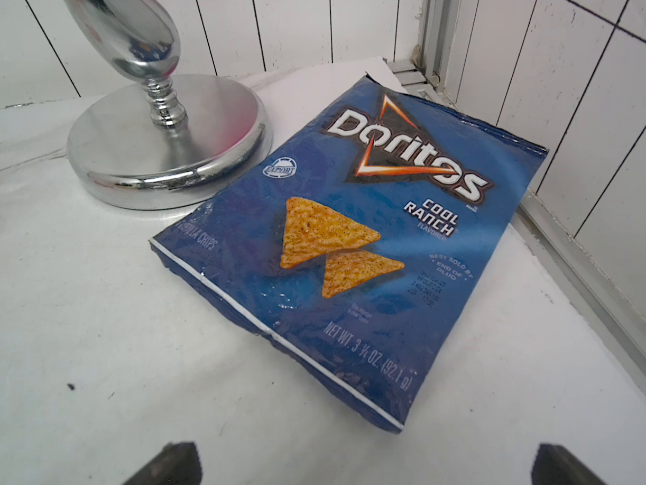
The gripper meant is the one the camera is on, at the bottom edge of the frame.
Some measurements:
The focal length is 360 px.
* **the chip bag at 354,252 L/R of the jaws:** Left.
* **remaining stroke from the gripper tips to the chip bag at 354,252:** 0.13 m.
